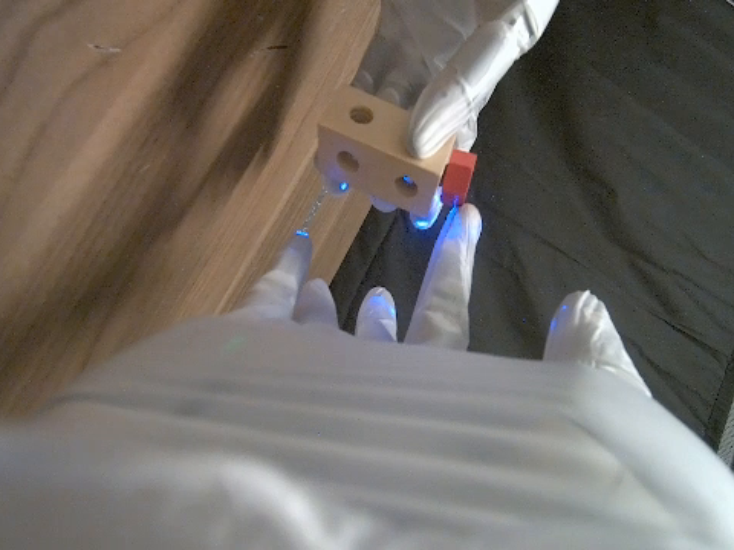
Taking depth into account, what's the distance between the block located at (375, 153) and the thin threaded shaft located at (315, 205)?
Approximately 273mm.
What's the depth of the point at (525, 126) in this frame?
Depth: 710mm.
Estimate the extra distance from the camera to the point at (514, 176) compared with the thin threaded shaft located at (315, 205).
Around 271mm deeper.
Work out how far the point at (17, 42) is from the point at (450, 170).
It's about 161mm.
